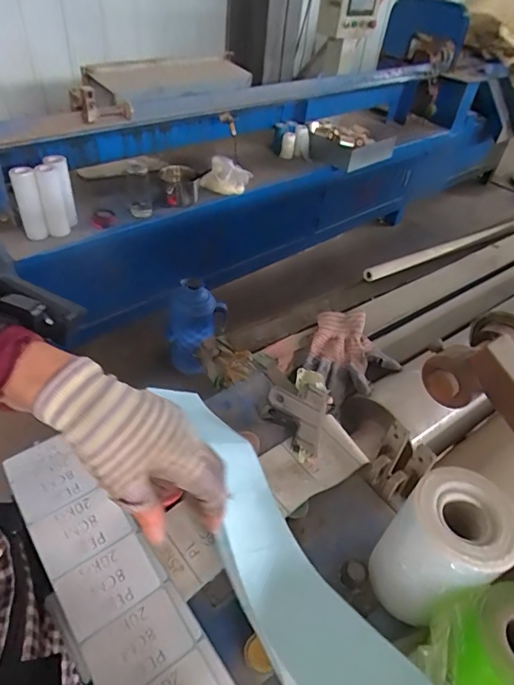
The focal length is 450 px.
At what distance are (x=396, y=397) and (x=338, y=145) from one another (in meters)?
1.814

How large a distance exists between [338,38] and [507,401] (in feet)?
8.155

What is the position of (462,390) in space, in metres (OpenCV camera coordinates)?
(0.172, 0.040, 0.376)

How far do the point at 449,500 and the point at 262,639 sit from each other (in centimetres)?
17.6

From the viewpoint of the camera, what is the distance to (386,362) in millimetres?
705

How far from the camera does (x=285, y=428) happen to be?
505 millimetres

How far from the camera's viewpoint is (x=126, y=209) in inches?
62.70

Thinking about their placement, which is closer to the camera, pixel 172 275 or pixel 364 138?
pixel 172 275

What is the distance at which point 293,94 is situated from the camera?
205.7cm

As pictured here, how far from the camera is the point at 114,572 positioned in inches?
14.62

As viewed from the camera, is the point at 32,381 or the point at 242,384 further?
the point at 242,384

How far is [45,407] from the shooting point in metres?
0.303

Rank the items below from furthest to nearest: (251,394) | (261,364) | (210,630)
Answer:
(261,364) > (251,394) > (210,630)

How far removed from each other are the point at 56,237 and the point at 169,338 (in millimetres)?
509

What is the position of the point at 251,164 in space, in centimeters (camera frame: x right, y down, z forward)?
(-2.4, -83.7, 211.2)

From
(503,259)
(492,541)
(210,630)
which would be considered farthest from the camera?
(503,259)

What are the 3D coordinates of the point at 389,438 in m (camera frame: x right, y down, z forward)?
(0.132, 0.096, 0.448)

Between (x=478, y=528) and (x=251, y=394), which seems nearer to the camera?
(x=478, y=528)

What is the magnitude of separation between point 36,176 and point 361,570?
54.12 inches

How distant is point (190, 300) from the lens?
5.345 ft

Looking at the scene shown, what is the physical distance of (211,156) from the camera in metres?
1.823

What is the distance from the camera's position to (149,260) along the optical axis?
64.00 inches

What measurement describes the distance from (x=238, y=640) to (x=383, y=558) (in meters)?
0.133
